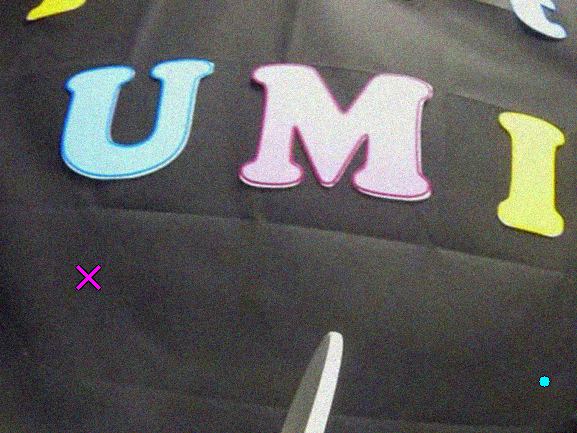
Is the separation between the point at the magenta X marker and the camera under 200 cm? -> yes
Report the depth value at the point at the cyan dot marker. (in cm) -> Close to 77.0 cm.
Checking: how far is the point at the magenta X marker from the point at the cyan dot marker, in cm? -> Around 108.1 cm.
